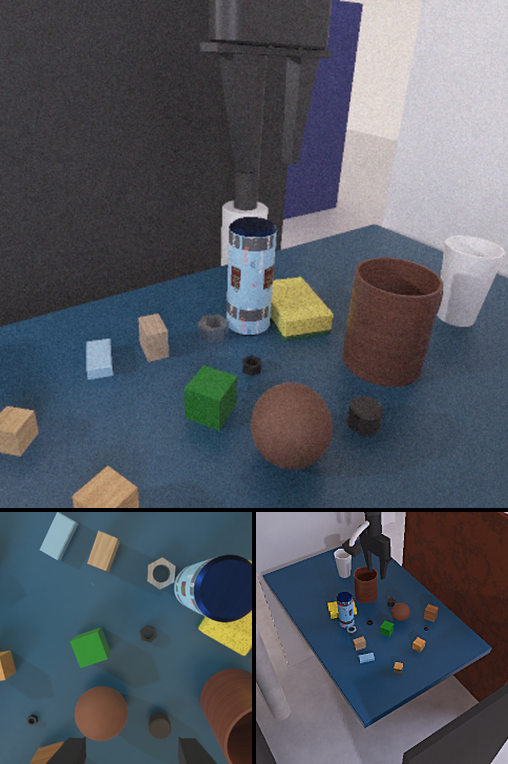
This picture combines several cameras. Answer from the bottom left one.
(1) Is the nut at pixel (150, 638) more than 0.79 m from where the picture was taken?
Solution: No.
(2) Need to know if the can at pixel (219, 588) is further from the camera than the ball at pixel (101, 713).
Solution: No.
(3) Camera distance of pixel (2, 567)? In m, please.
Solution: About 0.348 m from the camera.
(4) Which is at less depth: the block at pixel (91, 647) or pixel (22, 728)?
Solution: The block at pixel (91, 647) is closer.
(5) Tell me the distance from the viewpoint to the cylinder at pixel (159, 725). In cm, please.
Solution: Maybe 35.7 cm.
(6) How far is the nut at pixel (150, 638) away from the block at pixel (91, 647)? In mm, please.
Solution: Somewhere around 76 mm.
